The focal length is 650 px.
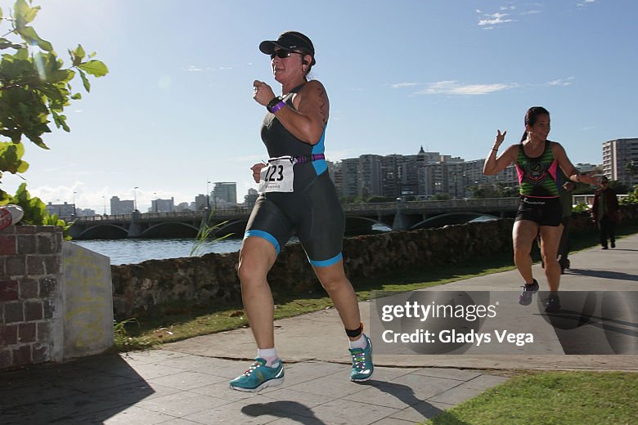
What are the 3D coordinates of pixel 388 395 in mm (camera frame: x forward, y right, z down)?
(3502, 370, 987)

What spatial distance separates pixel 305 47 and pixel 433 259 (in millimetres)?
8996

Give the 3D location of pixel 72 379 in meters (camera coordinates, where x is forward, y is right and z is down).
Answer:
(4.05, -1.57, 1.06)

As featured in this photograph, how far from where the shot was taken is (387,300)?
7424 millimetres

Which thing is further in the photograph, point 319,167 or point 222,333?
point 222,333

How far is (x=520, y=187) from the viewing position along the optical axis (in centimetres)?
608

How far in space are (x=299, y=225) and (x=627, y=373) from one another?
2015 millimetres

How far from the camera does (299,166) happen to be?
3.78 m

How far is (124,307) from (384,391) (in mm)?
3696

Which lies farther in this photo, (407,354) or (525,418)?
(407,354)

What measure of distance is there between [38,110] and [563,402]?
400 centimetres

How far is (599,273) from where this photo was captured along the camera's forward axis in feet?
30.9

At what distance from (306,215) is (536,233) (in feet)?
10.2

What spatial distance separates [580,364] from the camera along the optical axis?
4.08 m

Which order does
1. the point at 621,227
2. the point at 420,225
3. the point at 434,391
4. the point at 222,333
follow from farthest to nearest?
the point at 420,225
the point at 621,227
the point at 222,333
the point at 434,391

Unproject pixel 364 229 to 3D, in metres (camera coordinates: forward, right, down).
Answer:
(63.23, 4.36, 1.63)

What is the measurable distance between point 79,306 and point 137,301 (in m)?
1.93

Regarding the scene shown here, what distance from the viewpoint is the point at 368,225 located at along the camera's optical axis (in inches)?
2452

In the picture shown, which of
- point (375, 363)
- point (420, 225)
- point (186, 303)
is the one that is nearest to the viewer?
point (375, 363)

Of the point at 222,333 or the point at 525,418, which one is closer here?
the point at 525,418

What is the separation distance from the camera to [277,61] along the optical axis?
13.0 feet

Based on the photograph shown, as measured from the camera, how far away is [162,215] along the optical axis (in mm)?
71148

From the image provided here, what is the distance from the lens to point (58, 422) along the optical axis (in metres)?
3.13
